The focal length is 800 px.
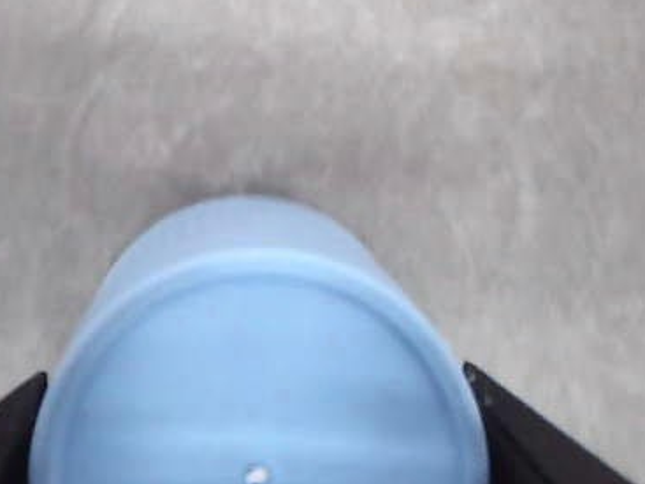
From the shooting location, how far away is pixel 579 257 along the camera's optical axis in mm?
228

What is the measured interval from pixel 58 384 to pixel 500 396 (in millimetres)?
62

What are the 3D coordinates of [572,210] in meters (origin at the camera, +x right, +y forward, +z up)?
(0.069, 0.228, 0.009)

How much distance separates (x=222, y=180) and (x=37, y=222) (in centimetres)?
5.0

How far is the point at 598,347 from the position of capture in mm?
227

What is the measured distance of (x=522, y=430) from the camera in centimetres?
10.8

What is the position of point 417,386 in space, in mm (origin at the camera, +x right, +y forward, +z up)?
(12, 101, -18)

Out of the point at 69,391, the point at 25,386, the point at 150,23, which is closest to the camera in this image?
the point at 69,391

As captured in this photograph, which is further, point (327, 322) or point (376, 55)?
point (376, 55)

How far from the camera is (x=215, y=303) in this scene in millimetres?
96

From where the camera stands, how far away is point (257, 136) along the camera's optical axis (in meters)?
0.214

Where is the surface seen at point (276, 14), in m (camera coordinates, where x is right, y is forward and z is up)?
(-0.012, 0.217, 0.062)

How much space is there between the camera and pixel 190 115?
0.211m

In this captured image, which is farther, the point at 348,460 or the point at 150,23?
the point at 150,23

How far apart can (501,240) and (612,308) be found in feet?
0.117

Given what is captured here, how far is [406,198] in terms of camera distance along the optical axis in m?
0.220

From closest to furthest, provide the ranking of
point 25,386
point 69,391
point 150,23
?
point 69,391 < point 25,386 < point 150,23

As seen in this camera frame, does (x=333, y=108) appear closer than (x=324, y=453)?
No

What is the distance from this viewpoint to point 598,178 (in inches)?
9.05

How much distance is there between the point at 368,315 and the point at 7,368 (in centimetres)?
13.4

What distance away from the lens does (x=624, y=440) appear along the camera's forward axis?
0.227 meters
